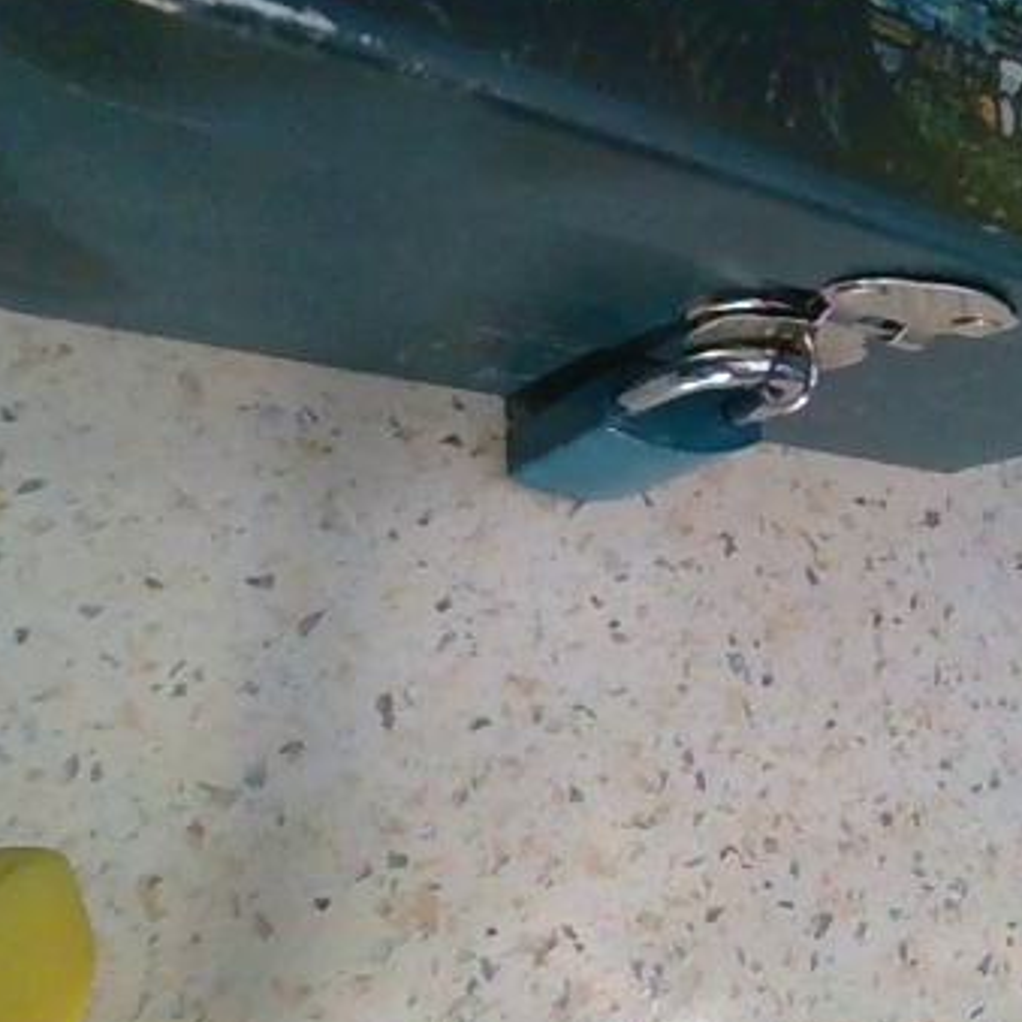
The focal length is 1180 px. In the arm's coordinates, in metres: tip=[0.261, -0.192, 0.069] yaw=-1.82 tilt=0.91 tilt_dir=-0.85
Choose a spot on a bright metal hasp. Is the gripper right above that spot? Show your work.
Bright metal hasp: at (911, 312)
Spot straight below the gripper: (372, 864)
Offset right in the image ~ 0.024 m
Offset up in the image ~ 0.055 m
Image right, in the arm's axes = (cos(yaw), sin(yaw)) = (cos(-1.82), sin(-1.82)) = (-0.247, -0.969)
Image up, in the arm's axes = (-sin(yaw), cos(yaw)) = (0.969, -0.247)
Move = offset right * image right + offset up * image up = 0.024 * (-0.247, -0.969) + 0.055 * (0.969, -0.247) = (0.047, -0.037) m
New position = tip + move = (0.261, -0.192) + (0.047, -0.037) = (0.308, -0.229) m
Length of the move = sqrt(0.047**2 + (-0.037)**2) = 0.060 m
Lined up (within 0.02 m)? 0.060 >= 0.02, so no
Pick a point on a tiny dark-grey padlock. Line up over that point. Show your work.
Tiny dark-grey padlock: at (622, 435)
Spot straight below the gripper: (372, 864)
Offset right in the image ~ 0.017 m
Offset up in the image ~ 0.050 m
Image right, in the arm's axes = (cos(yaw), sin(yaw)) = (cos(-1.82), sin(-1.82)) = (-0.247, -0.969)
Image up, in the arm's axes = (-sin(yaw), cos(yaw)) = (0.969, -0.247)
Move = offset right * image right + offset up * image up = 0.017 * (-0.247, -0.969) + 0.050 * (0.969, -0.247) = (0.044, -0.029) m
New position = tip + move = (0.261, -0.192) + (0.044, -0.029) = (0.305, -0.221) m
Length of the move = sqrt(0.044**2 + (-0.029)**2) = 0.053 m
Lined up before the move (within 0.02 m)? 0.053 >= 0.02, so no
